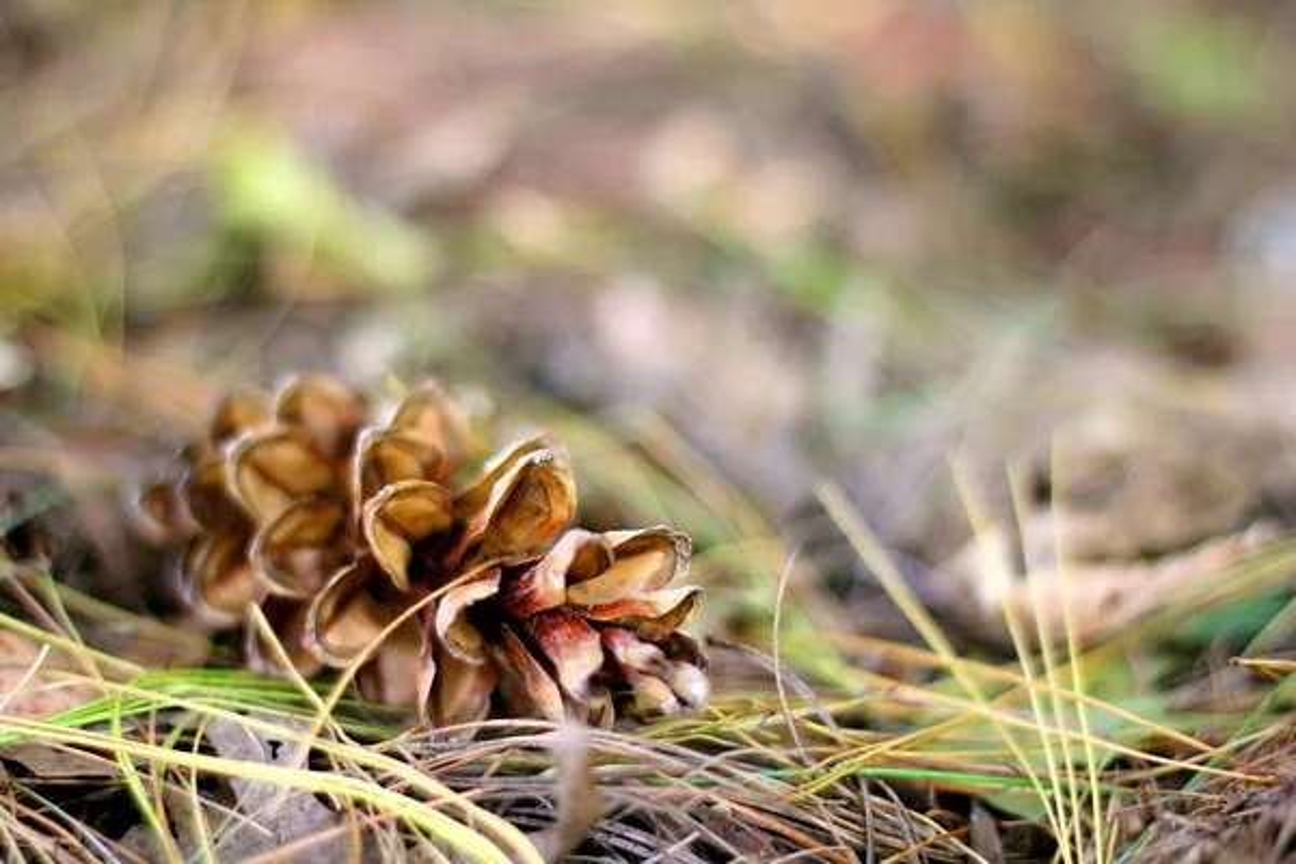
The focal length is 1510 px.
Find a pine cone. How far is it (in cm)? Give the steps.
Location: (422, 541)
Opposite edges: (184, 471), (703, 662)
Span in pixels = √((703 - 184)² + (662 - 471)²) = 553 px
Actual span ≈ 7.5 cm
Distance from the camera = focal length · actual span / span in pixels = 1510 · 7.5 / 553 = 20.5 cm
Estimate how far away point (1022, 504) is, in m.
0.262
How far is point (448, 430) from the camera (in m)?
0.222
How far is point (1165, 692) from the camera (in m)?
0.224
